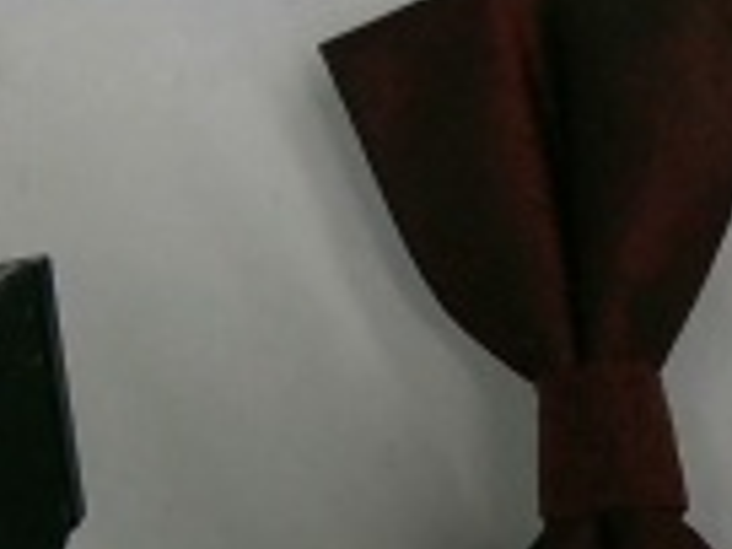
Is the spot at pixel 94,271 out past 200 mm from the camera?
nope
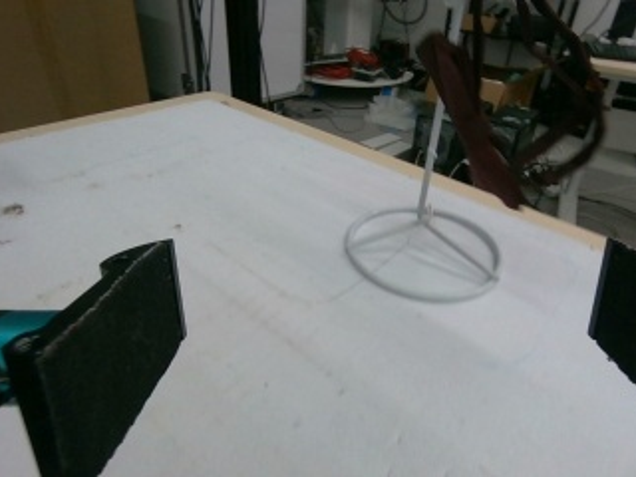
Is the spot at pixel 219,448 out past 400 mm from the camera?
nope
